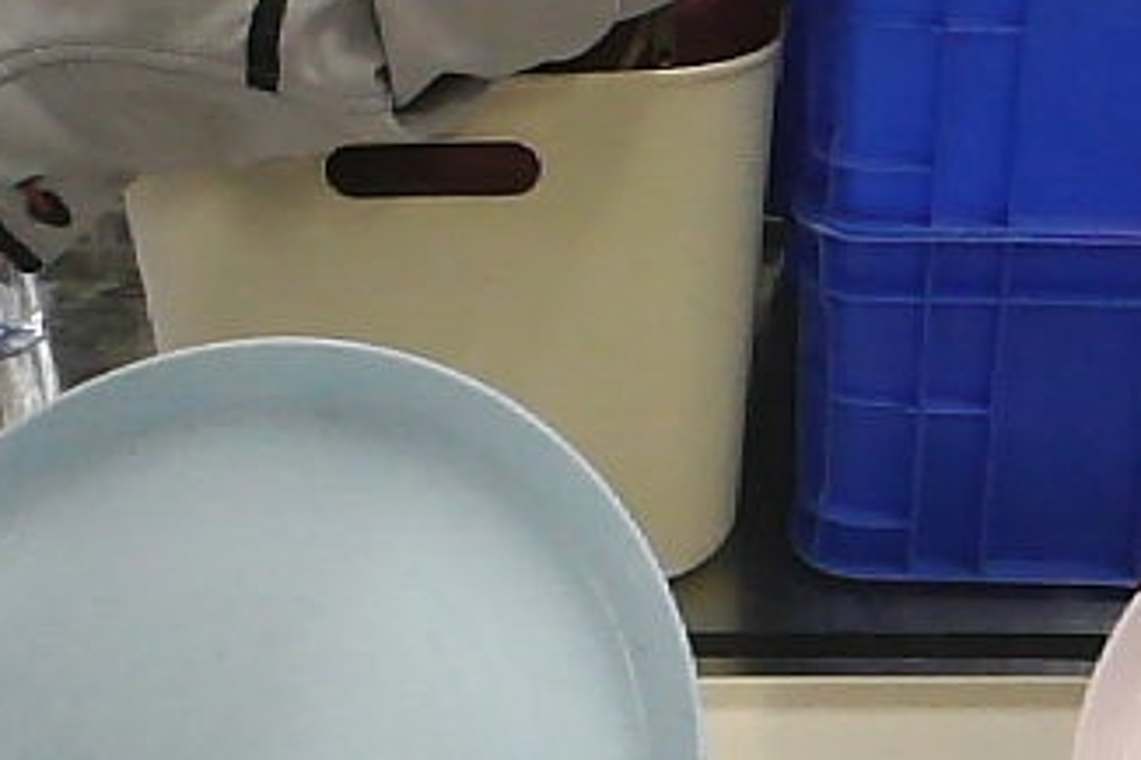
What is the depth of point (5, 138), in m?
0.523
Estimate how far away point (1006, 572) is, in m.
0.714
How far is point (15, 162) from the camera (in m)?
0.527
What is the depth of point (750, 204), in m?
0.654
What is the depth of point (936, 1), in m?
0.612
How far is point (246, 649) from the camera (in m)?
0.372
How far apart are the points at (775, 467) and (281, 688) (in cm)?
45.5
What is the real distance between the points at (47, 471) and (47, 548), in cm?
1.7
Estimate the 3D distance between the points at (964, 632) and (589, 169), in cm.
24.7
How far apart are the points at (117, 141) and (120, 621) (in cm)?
21.0
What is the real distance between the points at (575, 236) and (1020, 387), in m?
0.187
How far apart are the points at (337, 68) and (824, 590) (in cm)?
32.8
